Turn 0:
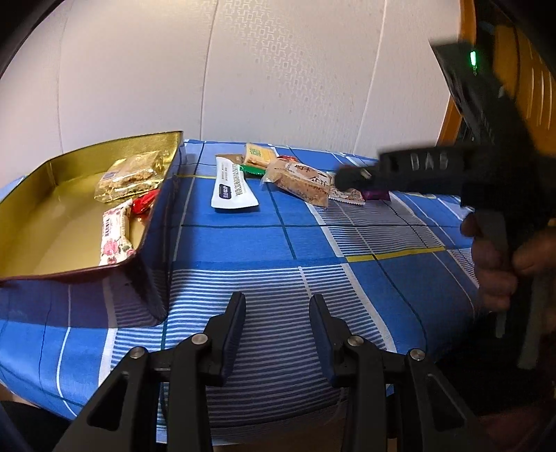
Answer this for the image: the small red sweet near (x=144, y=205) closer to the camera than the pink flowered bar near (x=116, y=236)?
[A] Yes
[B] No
[B]
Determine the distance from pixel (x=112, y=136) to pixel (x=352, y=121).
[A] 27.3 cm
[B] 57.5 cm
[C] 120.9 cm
[B]
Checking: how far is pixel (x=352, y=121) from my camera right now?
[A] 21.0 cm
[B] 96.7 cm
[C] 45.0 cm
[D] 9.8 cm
[C]
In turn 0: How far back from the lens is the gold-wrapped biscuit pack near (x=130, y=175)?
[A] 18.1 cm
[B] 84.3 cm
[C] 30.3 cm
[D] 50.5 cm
[A]
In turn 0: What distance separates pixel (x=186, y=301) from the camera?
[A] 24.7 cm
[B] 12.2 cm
[B]
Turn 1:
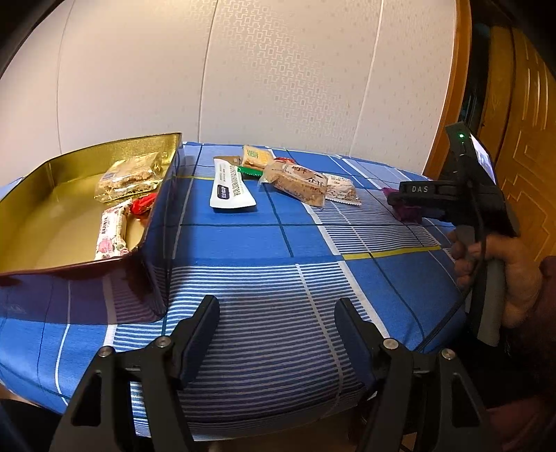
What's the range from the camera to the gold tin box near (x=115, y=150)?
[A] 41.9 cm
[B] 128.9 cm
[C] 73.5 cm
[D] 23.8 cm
[D]
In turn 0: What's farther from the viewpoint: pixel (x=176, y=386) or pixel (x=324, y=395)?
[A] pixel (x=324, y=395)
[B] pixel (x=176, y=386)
[A]
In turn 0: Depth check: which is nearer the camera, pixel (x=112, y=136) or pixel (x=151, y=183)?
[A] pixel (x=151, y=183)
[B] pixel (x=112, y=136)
[A]
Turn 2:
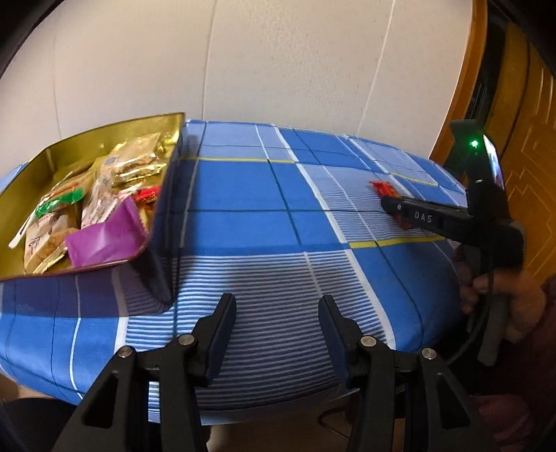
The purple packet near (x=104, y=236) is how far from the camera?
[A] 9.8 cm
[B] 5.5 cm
[A]
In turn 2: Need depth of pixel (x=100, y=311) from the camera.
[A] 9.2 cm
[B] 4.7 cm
[A]
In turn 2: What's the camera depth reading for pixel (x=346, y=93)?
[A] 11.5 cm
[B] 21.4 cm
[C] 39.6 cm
[C]
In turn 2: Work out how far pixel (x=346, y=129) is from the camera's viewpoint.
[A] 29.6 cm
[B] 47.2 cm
[B]
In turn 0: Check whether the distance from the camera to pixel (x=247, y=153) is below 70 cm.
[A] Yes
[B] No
[A]
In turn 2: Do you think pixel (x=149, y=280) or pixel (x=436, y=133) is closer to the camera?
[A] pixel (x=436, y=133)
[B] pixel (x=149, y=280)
[B]
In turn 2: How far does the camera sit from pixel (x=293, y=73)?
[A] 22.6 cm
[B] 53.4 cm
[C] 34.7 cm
[C]
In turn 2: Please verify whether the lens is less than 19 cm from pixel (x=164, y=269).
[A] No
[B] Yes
[B]
